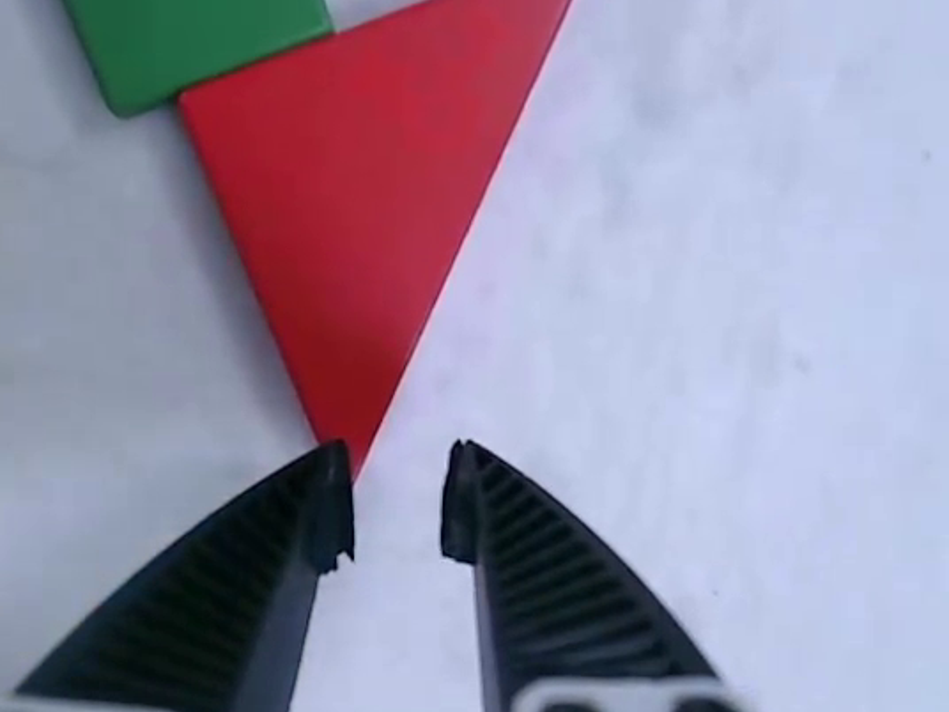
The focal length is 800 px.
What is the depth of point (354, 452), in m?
0.132
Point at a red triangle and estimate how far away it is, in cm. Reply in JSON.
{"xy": [349, 151], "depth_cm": 12.3}
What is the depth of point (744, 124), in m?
0.134
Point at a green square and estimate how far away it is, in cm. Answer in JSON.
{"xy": [172, 15], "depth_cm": 11.4}
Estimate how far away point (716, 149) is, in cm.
13.4
